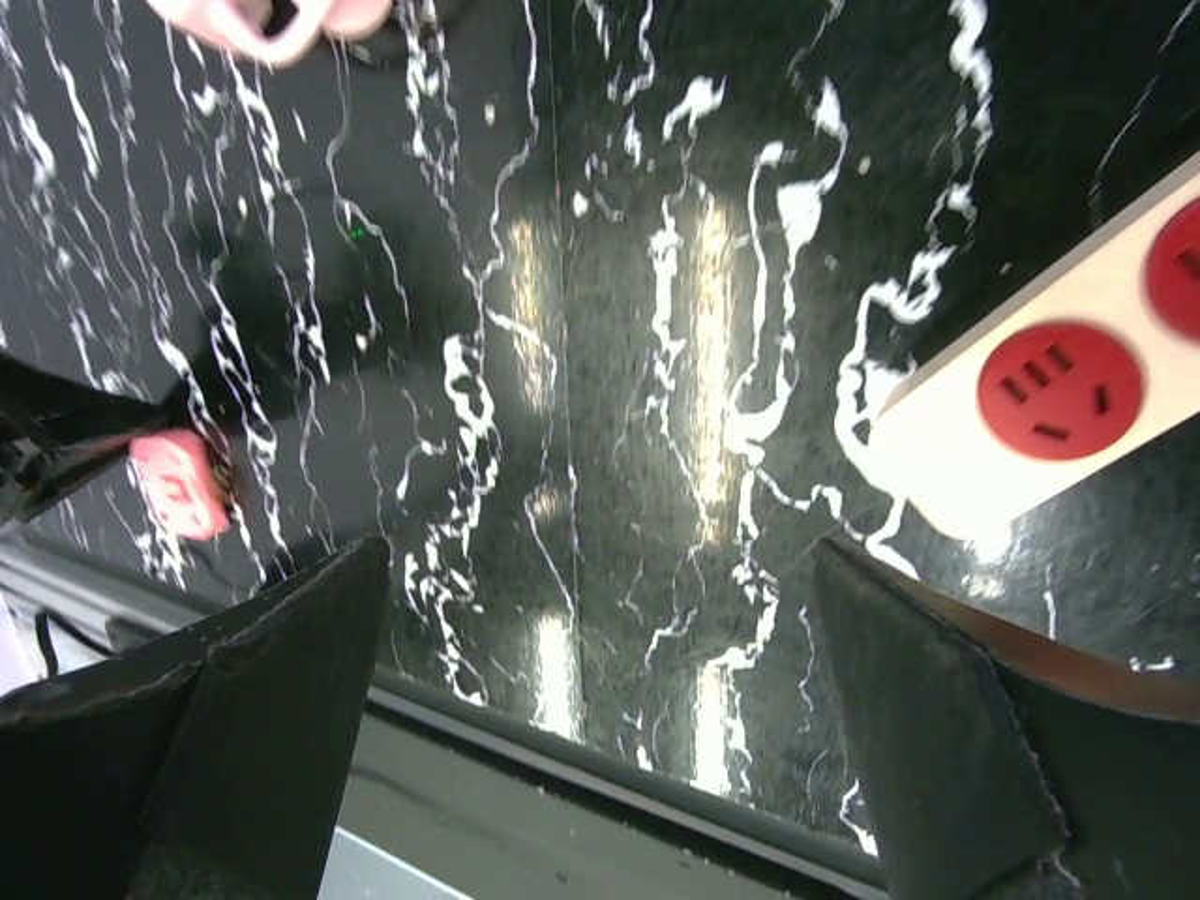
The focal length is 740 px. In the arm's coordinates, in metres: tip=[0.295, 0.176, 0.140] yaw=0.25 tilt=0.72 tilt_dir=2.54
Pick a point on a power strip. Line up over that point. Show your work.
Power strip: pixel (1080, 370)
Spot straight below the gripper: (787, 402)
Gap right in the image ≈ 0.081 m
Gap up in the image ≈ 0.027 m
Image right, in the arm's axes = (cos(yaw), sin(yaw)) = (cos(0.25), sin(0.25)) = (0.969, 0.247)
Image up, in the arm's axes = (-sin(yaw), cos(yaw)) = (-0.247, 0.969)
Move = gap right · image right + gap up · image up = 0.081 · (0.969, 0.247) + 0.027 · (-0.247, 0.969) = (0.072, 0.046) m
New position = tip + move = (0.295, 0.176) + (0.072, 0.046) = (0.367, 0.222) m
Length of the move = √(0.072² + 0.046²) = 0.085 m
Lined up before moving (within 0.02 m)? 0.085 ≥ 0.02, so no
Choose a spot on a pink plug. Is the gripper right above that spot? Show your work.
Pink plug: pixel (180, 488)
Spot straight below the gripper: (787, 402)
Gap right in the image ≈ -0.371 m
Gap up in the image ≈ -0.103 m
Image right, in the arm's axes = (cos(yaw), sin(yaw)) = (cos(0.25), sin(0.25)) = (0.969, 0.247)
Image up, in the arm's axes = (-sin(yaw), cos(yaw)) = (-0.247, 0.969)
Move = gap right · image right + gap up · image up = -0.371 · (0.969, 0.247) + (-0.103) · (-0.247, 0.969) = (-0.334, -0.191) m
New position = tip + move = (0.295, 0.176) + (-0.334, -0.191) = (-0.039, -0.015) m
Length of the move = √((-0.334)² + (-0.191)²) = 0.385 m
Lined up (within 0.02 m)? 0.385 ≥ 0.02, so no
